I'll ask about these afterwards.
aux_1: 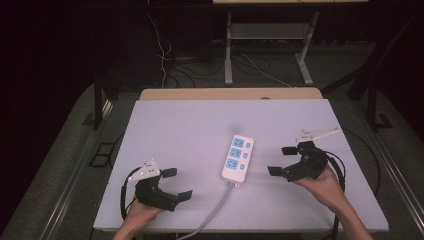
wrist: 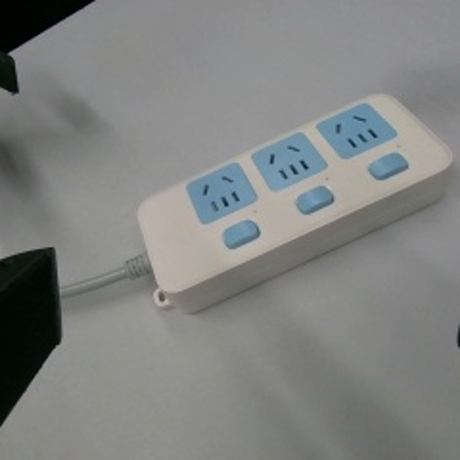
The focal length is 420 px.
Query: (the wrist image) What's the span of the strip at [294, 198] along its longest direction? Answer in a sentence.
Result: My estimate is 0.164 m.
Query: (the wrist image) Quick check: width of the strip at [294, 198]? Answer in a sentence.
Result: I'd put it at 0.072 m.
